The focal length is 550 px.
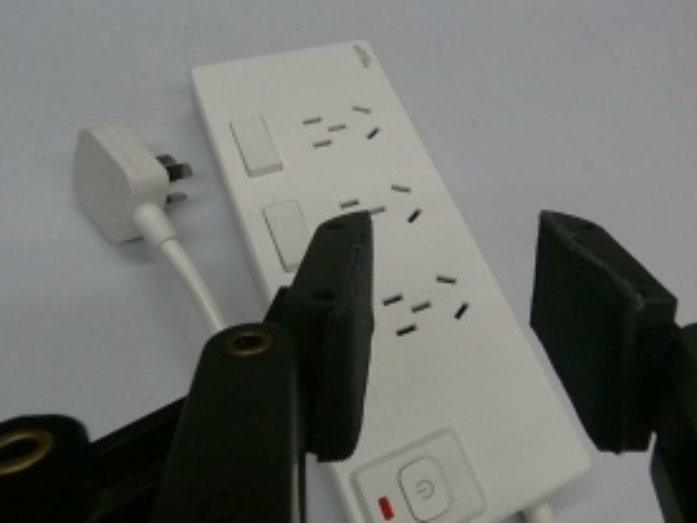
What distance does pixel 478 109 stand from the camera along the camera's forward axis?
0.925 feet

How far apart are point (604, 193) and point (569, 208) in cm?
2.4

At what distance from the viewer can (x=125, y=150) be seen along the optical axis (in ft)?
0.689

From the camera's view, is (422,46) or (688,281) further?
(422,46)

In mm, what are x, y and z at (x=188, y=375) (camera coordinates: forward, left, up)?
(211, 58, -42)

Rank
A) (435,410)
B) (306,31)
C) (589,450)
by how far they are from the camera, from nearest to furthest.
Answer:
1. (435,410)
2. (589,450)
3. (306,31)

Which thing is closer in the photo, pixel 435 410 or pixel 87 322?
pixel 435 410

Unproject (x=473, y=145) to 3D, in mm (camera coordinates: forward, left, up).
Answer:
(271, -63, 59)

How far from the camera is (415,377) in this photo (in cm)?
19.2

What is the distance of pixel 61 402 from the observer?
0.204 m

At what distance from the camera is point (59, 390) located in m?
0.206

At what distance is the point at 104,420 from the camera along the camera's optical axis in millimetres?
202

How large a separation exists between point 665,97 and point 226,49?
0.249m

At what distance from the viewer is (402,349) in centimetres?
19.6

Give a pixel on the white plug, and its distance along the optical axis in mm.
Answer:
[119, 183], 208 mm

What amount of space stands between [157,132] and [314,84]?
7.4cm

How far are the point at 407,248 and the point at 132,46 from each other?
0.569 ft

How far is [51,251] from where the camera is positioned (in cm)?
22.8

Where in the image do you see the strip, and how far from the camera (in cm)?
[387, 291], 20.6 cm
